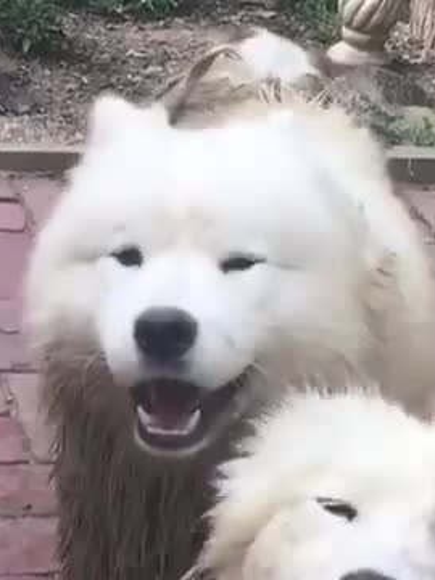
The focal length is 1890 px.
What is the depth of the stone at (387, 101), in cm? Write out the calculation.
Opposite edges: (343, 68), (434, 143)
True size ≈ 33.6 cm
Size in pixels = sqrt((434 - 343)^2 + (143 - 68)^2) = 118 px
Depth = focal length * true size / size in pixels = 1890 * 33.6 / 118 = 538.2 cm
